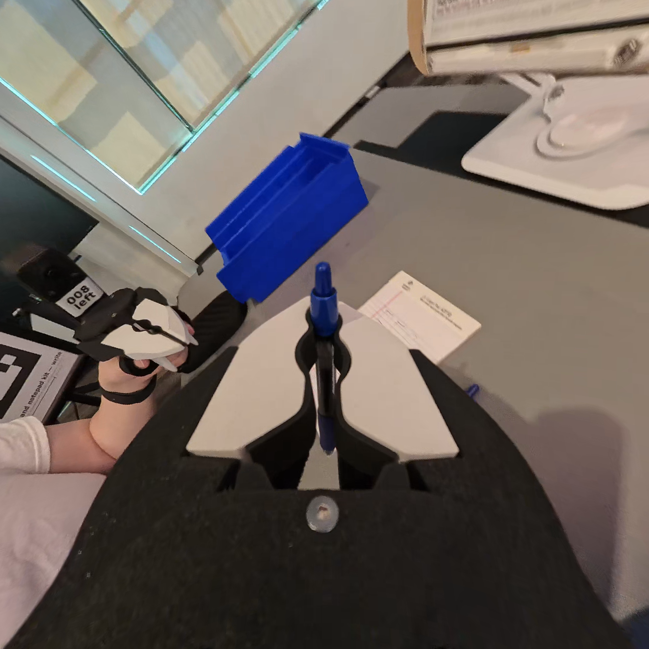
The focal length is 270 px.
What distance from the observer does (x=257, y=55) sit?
2200mm

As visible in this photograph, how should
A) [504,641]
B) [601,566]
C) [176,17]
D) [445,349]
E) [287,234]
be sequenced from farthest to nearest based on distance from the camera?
[176,17] → [287,234] → [445,349] → [601,566] → [504,641]

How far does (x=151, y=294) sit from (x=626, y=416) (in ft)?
1.402

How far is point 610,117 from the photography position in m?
0.291

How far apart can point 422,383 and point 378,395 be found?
0.015 metres

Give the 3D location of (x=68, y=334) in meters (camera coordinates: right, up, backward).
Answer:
(-2.531, -0.102, -2.692)

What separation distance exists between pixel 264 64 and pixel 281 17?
346mm

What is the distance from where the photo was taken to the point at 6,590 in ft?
0.832

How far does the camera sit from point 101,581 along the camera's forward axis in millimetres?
41

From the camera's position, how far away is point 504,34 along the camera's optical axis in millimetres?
231

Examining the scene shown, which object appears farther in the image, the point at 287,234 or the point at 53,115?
the point at 53,115

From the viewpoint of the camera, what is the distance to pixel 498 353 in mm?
249

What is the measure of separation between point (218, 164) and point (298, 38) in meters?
1.164

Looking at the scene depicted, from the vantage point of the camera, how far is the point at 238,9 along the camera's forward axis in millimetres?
2020

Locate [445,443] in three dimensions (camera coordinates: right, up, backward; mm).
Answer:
(29, -28, -65)

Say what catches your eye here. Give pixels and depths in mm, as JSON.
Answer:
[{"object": "blue pen", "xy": [322, 281], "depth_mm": 98}]

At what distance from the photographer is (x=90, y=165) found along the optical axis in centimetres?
214.4

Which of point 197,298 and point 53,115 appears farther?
point 53,115
